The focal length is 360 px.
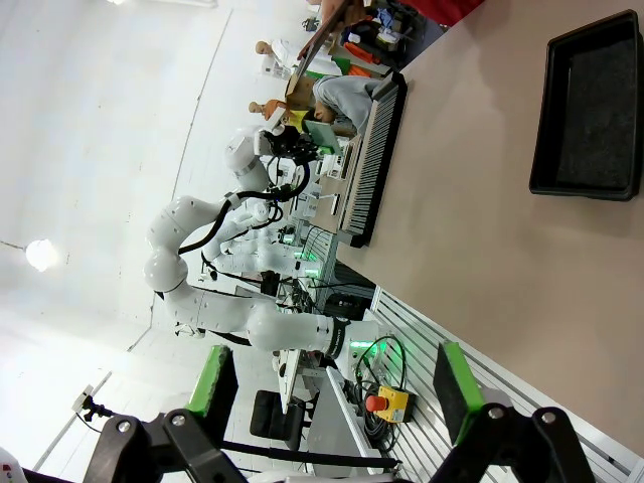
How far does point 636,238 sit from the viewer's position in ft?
0.708

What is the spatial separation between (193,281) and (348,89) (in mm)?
4135

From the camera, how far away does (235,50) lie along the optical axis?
190.58 inches

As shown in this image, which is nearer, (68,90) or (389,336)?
(389,336)

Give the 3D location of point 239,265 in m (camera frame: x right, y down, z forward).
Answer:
(-0.508, 0.086, 2.145)

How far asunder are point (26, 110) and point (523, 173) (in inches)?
259.85

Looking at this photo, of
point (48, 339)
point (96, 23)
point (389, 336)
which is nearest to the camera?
point (389, 336)

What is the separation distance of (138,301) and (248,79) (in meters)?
3.825

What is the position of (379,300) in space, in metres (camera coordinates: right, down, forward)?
(0.179, 0.160, 1.151)

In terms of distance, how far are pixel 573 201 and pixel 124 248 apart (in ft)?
18.820

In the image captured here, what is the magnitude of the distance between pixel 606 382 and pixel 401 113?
2.670 ft

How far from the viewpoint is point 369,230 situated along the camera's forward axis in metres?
0.908

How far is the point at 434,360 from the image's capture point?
0.757 meters

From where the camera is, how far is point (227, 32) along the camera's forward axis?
4753 mm

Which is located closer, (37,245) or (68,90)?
(37,245)

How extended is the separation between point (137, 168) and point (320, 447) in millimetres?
4995

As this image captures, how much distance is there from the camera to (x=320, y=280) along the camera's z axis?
7.103 feet

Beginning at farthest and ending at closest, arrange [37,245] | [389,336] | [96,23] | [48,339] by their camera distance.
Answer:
1. [96,23]
2. [48,339]
3. [37,245]
4. [389,336]

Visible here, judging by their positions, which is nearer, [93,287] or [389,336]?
[389,336]

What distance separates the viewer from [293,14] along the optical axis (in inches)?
193.18

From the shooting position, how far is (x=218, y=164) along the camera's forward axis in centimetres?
512.5

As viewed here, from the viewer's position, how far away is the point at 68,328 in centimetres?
407.0

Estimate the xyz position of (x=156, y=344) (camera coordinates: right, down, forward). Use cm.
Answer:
(-242.2, 135.4, 473.4)
